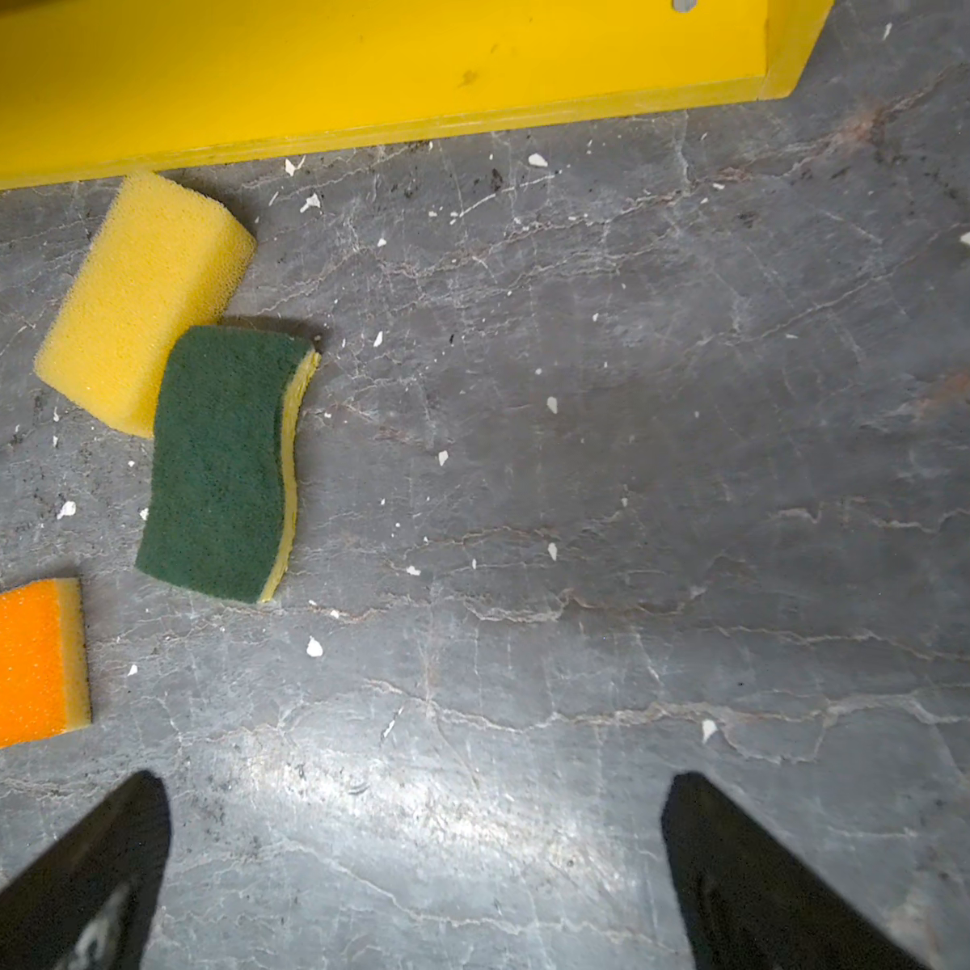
Q1. Scanning the photo from its right edge to its left, does the centre come after or before the yellow sponge at (169, 257)?
A1. before

Q2. If x were measured rightward from the left edge, which of the green sponge at (217, 540) and the image centre would have the higher x, the object or the centre?
A2. the centre

Q3. Which edge of the green sponge at (217, 540), right or left as the camera sees it, should a person grab to hold it at the end nearest the gripper?
A3. right

